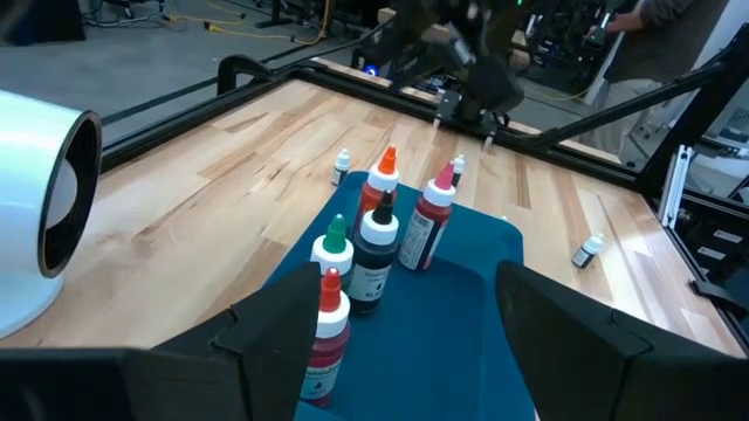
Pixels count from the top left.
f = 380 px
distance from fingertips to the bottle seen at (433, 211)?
24.9 cm
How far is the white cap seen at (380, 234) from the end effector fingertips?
16.9 cm
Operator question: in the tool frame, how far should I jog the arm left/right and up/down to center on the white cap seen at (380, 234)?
left by 0.8 cm and down by 5.4 cm
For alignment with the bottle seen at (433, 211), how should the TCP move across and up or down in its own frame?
right by 4.2 cm and down by 6.3 cm
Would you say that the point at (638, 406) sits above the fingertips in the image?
no
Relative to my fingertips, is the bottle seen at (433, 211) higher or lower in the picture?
higher
